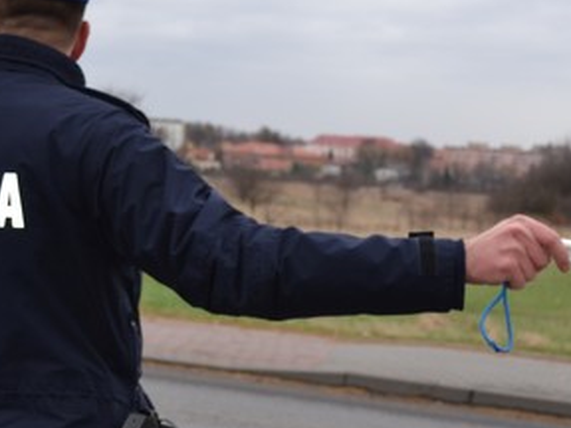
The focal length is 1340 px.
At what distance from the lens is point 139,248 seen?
212 cm

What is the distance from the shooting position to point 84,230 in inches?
87.4

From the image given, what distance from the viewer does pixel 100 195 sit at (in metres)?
2.17

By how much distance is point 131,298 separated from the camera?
240 centimetres

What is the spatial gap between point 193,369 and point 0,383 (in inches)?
429

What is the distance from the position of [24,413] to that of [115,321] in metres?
0.22

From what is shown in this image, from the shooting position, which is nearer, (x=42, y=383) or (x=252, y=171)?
(x=42, y=383)

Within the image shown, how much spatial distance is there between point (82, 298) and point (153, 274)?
0.16m

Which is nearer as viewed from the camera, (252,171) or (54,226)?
(54,226)

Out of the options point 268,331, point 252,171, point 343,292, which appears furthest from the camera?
point 252,171

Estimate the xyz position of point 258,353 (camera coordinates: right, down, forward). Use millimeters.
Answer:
(-276, 1440, 13866)

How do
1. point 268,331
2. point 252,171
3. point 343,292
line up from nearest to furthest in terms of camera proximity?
point 343,292, point 268,331, point 252,171

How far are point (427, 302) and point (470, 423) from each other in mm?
9242

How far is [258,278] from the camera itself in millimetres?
2051

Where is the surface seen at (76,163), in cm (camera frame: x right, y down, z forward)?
(-34, -8, 218)

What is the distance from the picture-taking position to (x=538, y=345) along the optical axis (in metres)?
16.8

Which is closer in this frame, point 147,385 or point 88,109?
point 88,109

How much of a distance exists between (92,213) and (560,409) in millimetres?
10081

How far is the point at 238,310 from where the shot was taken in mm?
2081

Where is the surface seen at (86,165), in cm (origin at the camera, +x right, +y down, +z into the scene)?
(-32, -8, 217)

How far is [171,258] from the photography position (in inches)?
82.0

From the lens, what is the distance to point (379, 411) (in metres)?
11.3

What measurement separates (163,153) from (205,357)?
11.4 meters
